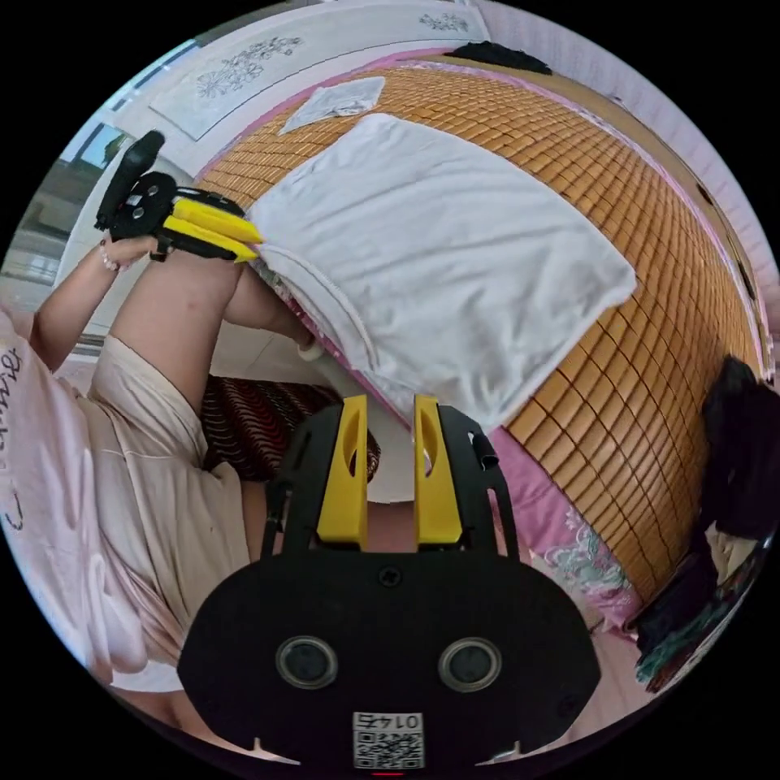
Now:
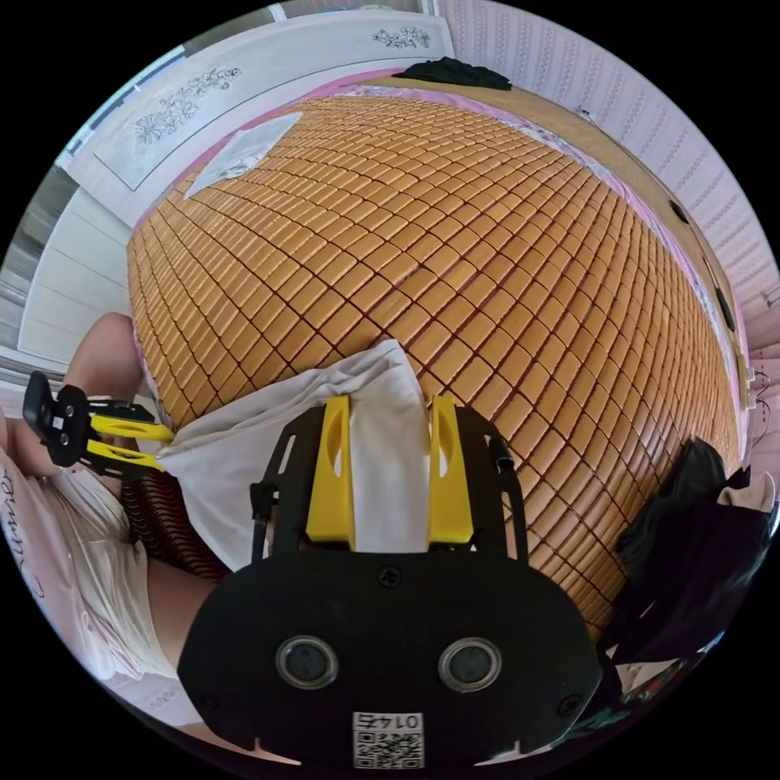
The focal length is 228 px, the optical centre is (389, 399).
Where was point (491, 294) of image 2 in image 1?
[603, 219]
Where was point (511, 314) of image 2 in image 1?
[616, 233]
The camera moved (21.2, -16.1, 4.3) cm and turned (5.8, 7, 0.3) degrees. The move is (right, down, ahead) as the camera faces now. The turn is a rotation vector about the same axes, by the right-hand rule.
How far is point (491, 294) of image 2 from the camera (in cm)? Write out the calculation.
Match in image 1: (603, 219)
Lens distortion: too large to triangulate
Depth ≈ 23.0 cm
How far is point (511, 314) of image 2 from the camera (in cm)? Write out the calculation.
Match in image 1: (616, 233)
Lens distortion: too large to triangulate
Depth ≈ 22.7 cm
